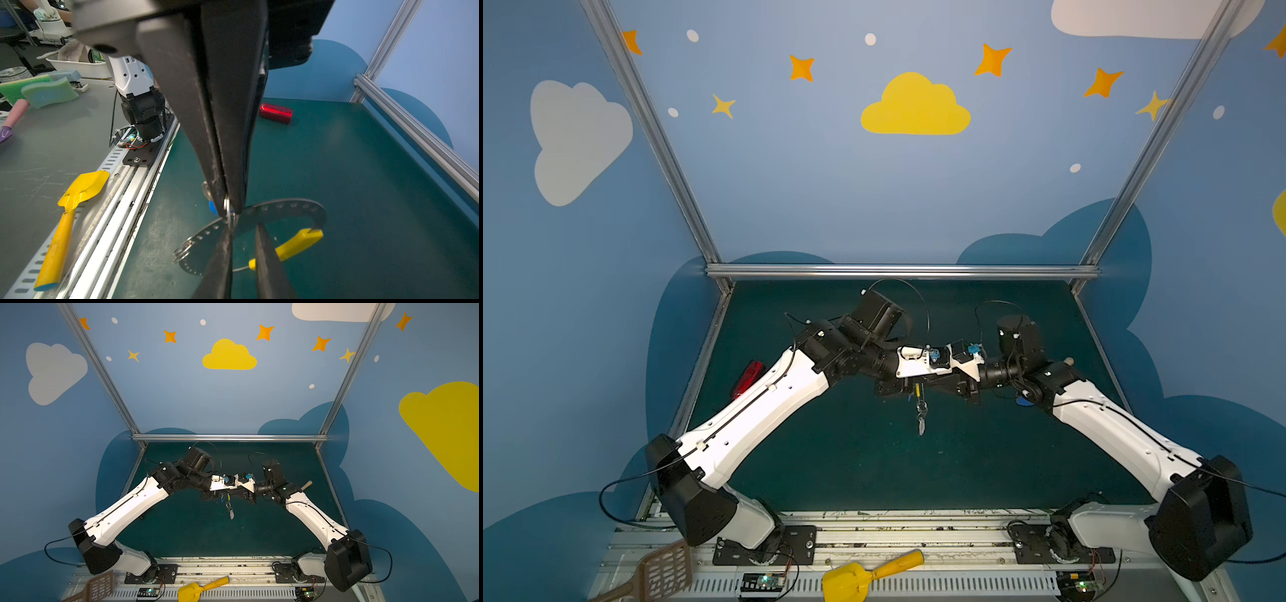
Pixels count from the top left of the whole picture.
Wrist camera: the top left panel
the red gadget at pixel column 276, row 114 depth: 57 centimetres
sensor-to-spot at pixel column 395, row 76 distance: 60 centimetres
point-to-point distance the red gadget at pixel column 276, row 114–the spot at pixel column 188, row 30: 54 centimetres
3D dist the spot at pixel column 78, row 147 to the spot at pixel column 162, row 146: 22 centimetres
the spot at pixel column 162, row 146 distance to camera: 47 centimetres
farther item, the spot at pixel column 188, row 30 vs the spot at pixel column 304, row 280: The spot at pixel column 304, row 280
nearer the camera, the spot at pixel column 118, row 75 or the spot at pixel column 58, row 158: The spot at pixel column 118, row 75
